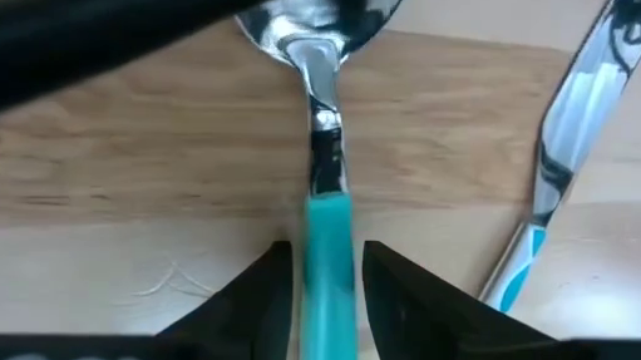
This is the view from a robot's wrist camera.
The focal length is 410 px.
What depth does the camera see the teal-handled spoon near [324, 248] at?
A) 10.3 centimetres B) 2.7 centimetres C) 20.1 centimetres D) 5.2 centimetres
A

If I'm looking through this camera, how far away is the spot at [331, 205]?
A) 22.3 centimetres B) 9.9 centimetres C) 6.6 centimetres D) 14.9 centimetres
B

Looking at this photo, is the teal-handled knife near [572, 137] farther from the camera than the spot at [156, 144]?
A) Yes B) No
A

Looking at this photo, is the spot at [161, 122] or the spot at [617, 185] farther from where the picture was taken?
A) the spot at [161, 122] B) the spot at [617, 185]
B

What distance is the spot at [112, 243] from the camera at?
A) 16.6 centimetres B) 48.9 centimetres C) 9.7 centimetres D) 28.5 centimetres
C

